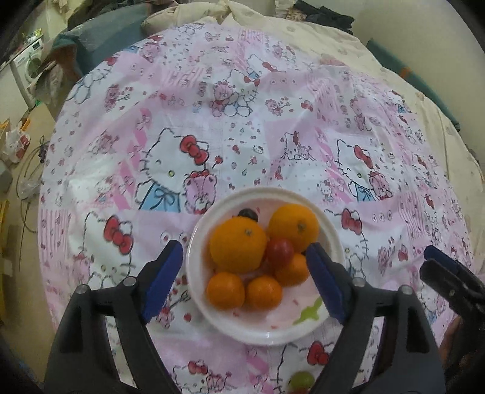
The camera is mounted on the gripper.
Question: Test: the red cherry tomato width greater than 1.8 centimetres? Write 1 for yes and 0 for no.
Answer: 1

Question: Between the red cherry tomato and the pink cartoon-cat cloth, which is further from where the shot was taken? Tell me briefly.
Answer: The pink cartoon-cat cloth, I'd say.

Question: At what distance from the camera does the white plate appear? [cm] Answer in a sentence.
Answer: It's roughly 16 centimetres from the lens.

